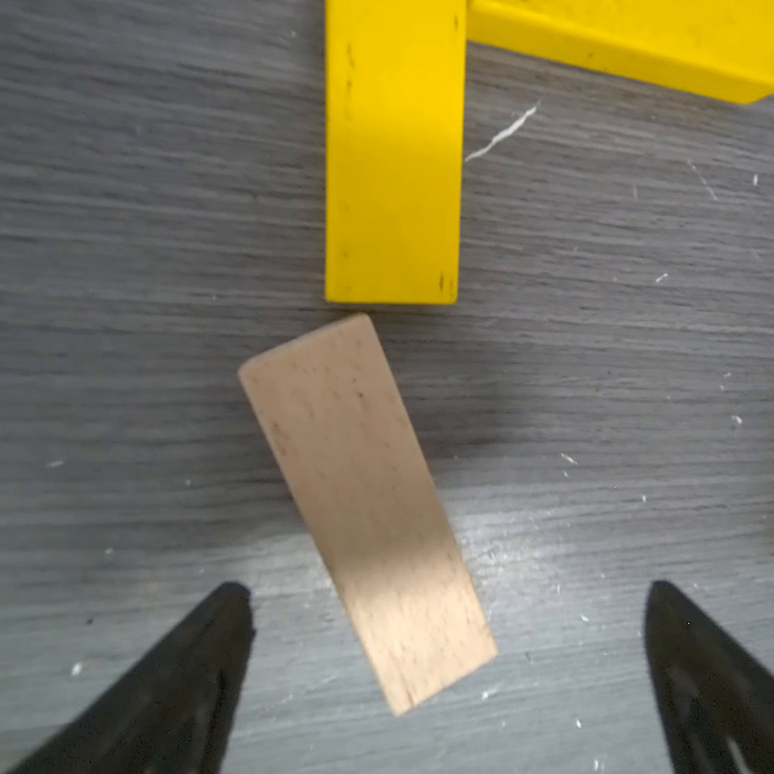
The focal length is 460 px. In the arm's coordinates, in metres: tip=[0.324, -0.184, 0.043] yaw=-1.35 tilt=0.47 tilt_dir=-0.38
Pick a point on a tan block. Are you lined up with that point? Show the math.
Tan block: at (363, 504)
Spot straight below the gripper: (427, 594)
Error right in the image ≈ -0.014 m
Error up in the image ≈ 0.021 m
Image right, in the arm's axes = (cos(yaw), sin(yaw)) = (cos(-1.35), sin(-1.35)) = (0.219, -0.976)
Image up, in the arm's axes = (-sin(yaw), cos(yaw)) = (0.976, 0.219)
Move = error right · image right + error up · image up = -0.014 · (0.219, -0.976) + 0.021 · (0.976, 0.219) = (0.017, 0.018) m
Target = tip + move = (0.324, -0.184) + (0.017, 0.018) = (0.341, -0.166) m
Distance to move = √(0.017² + 0.018²) = 0.025 m
Lined up (within 0.02 m)? 0.025 ≥ 0.02, so no
